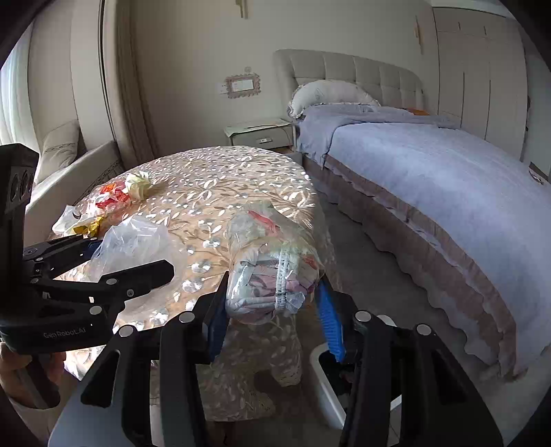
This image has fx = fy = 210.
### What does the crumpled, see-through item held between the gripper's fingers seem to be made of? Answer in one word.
Plastic

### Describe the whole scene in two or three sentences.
A black gripper is holding a crumpled, see-through wrapper in a bedroom, with a table covered by a patterned cloth on the left and a pale bin below. More crumpled packaging lies on the table. Behind it are a small bedside cabinet and a bed with a padded headboard and a pale purple-blue cover.

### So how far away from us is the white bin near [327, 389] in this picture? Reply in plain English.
Somewhere near 29.5 cm.

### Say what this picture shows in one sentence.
A black gripper holds a piece of crumpled packaging beside a cloth-covered table in a bedroom.

